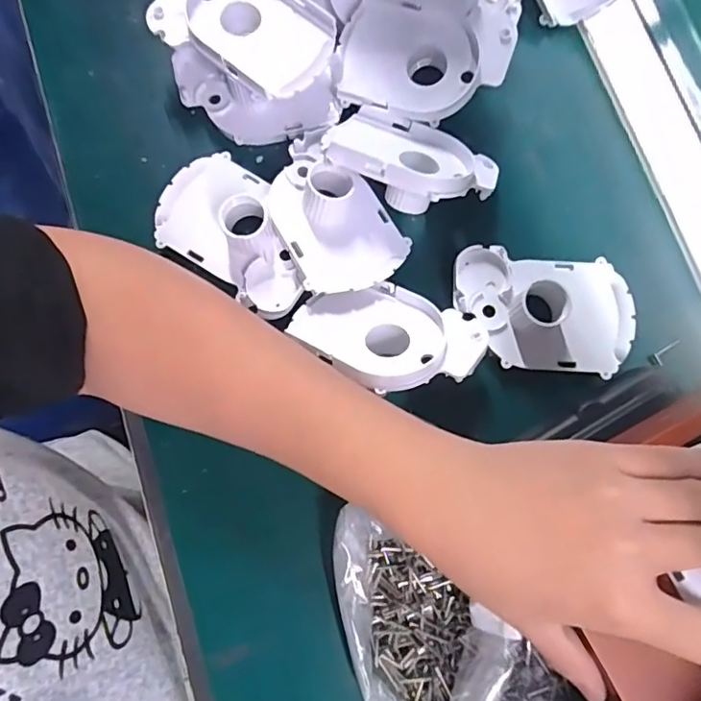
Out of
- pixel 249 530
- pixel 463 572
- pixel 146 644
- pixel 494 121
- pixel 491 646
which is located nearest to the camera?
pixel 463 572

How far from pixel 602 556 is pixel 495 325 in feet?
0.472

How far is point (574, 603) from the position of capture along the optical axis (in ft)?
0.650

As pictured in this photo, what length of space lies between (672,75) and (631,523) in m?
0.305

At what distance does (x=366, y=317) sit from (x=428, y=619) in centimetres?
16.6

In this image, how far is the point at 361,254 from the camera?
1.009 feet

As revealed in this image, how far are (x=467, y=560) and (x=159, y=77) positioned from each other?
13.02 inches

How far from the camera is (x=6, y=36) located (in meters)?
0.582

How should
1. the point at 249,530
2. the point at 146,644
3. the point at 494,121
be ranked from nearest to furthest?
the point at 146,644, the point at 249,530, the point at 494,121

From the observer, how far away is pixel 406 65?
330mm

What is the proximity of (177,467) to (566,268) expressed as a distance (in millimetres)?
252

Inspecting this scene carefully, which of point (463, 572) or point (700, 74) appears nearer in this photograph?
point (463, 572)

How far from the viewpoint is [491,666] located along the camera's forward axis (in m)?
0.262

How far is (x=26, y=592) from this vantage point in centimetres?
19.5

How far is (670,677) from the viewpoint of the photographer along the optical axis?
0.719 ft

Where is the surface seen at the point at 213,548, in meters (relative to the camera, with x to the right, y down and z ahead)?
(-0.076, 0.110, 0.298)

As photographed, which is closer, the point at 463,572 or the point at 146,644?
the point at 463,572

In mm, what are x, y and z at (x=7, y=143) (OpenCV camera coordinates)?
(-545, -328, 854)

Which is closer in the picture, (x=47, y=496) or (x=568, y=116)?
(x=47, y=496)

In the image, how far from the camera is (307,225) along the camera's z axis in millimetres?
307

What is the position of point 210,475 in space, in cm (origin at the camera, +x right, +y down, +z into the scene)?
(-7.9, 7.1, 30.4)

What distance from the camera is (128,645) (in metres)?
0.231

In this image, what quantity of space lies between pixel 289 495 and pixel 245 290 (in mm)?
119
